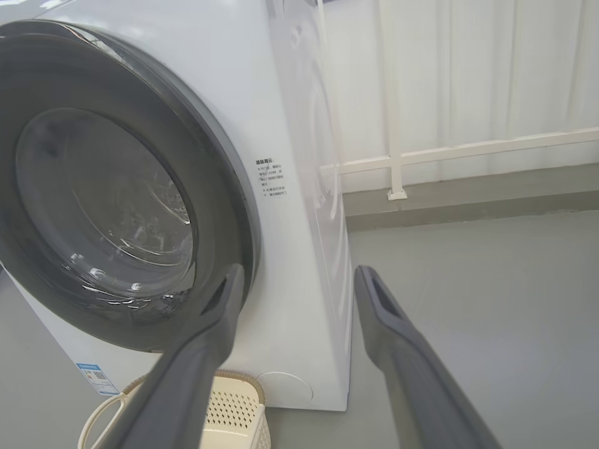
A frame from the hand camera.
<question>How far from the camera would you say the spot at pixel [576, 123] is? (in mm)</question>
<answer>~1100 mm</answer>
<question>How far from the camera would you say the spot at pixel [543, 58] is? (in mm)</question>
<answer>~1048 mm</answer>
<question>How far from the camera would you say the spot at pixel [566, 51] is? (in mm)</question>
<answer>~1025 mm</answer>
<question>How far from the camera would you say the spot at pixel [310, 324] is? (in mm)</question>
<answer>~455 mm</answer>
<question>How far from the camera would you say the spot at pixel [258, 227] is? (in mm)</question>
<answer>~391 mm</answer>
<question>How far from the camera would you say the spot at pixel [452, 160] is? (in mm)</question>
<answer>~1285 mm</answer>
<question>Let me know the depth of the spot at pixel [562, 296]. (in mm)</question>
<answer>~728 mm</answer>
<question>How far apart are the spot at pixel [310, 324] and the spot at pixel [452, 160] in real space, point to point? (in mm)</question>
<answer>~1106 mm</answer>
